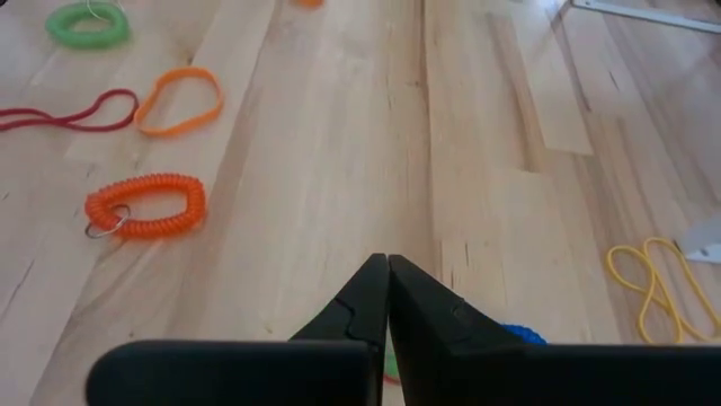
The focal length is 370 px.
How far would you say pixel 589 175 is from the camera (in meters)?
0.275

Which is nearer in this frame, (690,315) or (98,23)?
(690,315)

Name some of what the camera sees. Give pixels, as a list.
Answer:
- orange coil band (144, 205)

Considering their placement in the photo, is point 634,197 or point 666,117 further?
point 666,117

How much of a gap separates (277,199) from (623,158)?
272 mm

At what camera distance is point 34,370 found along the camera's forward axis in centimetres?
16.2

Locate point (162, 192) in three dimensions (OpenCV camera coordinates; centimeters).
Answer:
(-11.5, -0.8, 21.4)

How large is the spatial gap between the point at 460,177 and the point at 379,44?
0.481ft

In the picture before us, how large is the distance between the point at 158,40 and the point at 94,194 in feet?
0.484

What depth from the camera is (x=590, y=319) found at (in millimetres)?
214

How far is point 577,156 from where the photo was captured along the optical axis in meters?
0.283

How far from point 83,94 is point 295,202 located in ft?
0.541

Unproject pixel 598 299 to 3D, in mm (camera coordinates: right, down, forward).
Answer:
(148, 58, 222)

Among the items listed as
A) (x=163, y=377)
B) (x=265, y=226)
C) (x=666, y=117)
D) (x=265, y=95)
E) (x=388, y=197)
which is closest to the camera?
(x=163, y=377)

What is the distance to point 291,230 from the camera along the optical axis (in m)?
0.216

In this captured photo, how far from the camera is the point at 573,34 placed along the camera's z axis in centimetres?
37.5

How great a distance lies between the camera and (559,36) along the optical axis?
1.208ft

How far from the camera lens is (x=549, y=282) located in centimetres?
22.3
